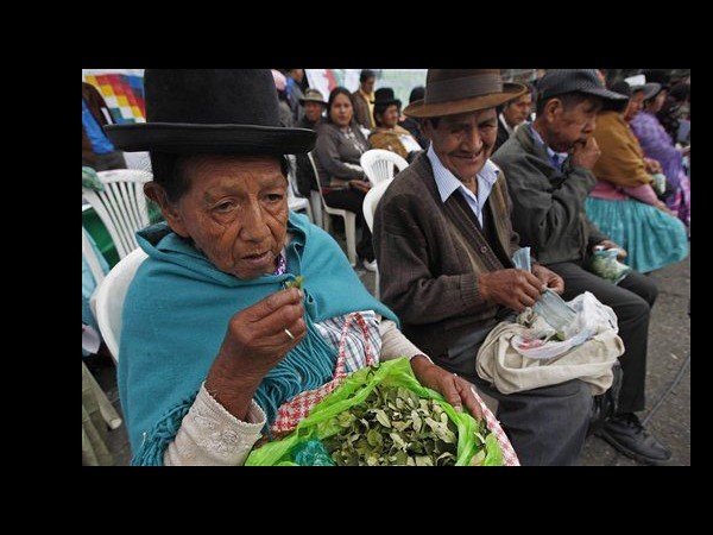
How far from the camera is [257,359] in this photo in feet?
3.57

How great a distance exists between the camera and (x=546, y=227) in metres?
2.49

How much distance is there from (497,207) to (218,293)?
1.47 meters

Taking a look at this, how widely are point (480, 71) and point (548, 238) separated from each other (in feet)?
3.39

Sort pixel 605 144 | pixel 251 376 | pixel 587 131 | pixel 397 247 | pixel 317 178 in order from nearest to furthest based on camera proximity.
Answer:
1. pixel 251 376
2. pixel 397 247
3. pixel 587 131
4. pixel 605 144
5. pixel 317 178

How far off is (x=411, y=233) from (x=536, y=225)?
88 centimetres

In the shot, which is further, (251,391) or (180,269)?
(180,269)

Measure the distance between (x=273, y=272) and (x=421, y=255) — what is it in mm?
749

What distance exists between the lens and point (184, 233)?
137cm

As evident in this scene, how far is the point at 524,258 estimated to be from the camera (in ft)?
7.17

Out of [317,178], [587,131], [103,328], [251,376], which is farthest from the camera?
[317,178]

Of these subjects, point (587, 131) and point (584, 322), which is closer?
point (584, 322)

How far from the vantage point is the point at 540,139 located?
2609mm

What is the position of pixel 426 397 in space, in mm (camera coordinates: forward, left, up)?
(1362, -207, -388)

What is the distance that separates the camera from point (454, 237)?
6.76 ft

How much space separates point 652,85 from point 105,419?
18.0ft

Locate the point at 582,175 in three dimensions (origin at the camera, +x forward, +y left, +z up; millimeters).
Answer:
(2555, -1291, 526)

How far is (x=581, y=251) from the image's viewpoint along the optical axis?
2709mm

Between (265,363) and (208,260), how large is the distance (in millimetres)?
437

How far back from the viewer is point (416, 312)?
197 cm

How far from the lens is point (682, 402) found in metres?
2.84

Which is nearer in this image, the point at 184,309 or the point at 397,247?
the point at 184,309

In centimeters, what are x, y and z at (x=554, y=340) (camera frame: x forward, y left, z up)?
(187, -82, -31)
